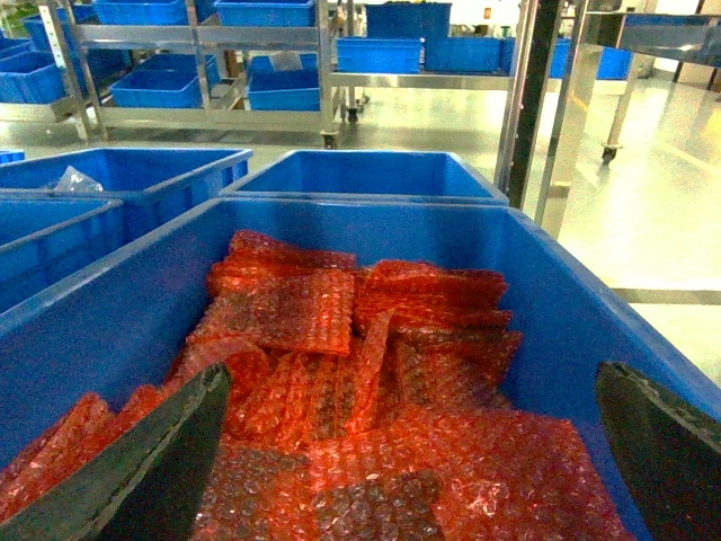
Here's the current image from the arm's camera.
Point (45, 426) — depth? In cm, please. 25.5cm.
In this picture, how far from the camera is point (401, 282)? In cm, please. 44.1cm.
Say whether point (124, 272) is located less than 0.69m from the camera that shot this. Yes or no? Yes.
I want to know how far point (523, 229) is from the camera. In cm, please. 44.6cm.
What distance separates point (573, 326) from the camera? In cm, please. 30.5cm.
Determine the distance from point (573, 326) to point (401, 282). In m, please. 0.175m.
